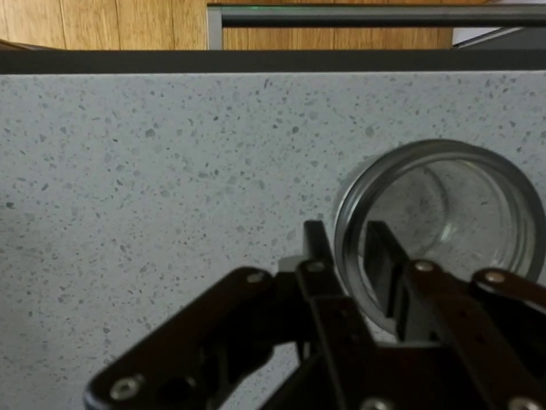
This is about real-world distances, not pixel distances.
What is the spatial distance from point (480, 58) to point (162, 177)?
0.20 m

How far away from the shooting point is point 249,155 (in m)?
0.23

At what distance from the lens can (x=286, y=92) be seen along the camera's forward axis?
0.23 meters

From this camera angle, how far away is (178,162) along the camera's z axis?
0.753ft

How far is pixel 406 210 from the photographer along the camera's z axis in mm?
239

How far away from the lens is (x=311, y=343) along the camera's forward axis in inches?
3.94

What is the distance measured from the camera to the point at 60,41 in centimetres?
106.2

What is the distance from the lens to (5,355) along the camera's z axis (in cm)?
24.9

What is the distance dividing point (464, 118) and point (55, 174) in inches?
8.94

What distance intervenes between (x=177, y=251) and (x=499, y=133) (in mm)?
194

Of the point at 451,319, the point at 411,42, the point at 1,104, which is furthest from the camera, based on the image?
the point at 411,42

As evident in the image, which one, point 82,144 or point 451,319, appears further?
point 82,144

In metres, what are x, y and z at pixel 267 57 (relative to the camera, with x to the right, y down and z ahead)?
(-0.004, -0.088, 0.250)

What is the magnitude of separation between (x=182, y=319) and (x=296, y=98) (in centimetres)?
15.4

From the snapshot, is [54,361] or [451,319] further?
[54,361]

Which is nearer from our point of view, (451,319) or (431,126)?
(451,319)

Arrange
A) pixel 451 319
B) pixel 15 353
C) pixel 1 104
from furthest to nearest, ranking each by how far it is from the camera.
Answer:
pixel 15 353 > pixel 1 104 > pixel 451 319

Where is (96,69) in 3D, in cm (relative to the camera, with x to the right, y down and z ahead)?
(-10.3, -7.9, 24.3)

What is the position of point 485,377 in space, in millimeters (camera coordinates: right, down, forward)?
(38, 31, 75)

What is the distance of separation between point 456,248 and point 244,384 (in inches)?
6.01

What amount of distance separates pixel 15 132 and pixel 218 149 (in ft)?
0.36

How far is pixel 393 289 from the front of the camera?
0.451ft

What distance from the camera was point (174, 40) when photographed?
107.6 cm
